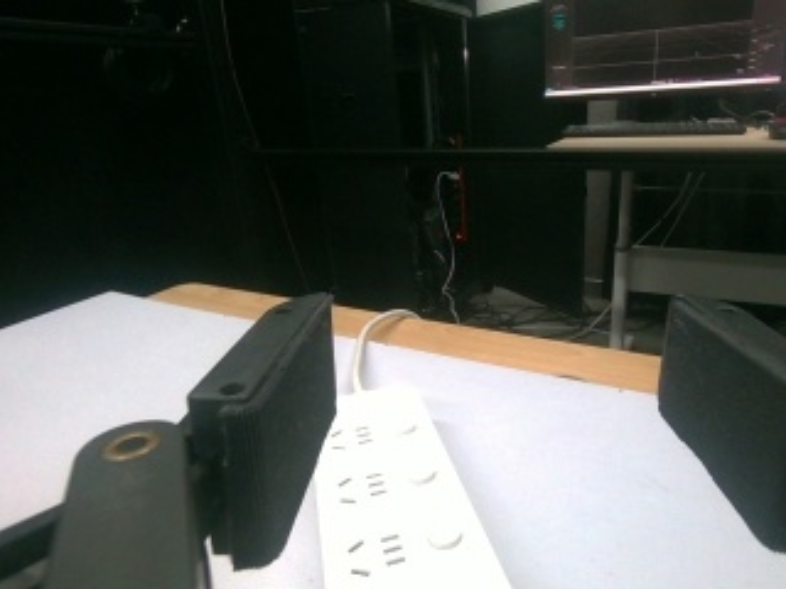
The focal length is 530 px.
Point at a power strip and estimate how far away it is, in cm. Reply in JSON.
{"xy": [404, 538], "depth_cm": 22.3}
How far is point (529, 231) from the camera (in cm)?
206.5
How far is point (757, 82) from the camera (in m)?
1.382
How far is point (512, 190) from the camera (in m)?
2.108
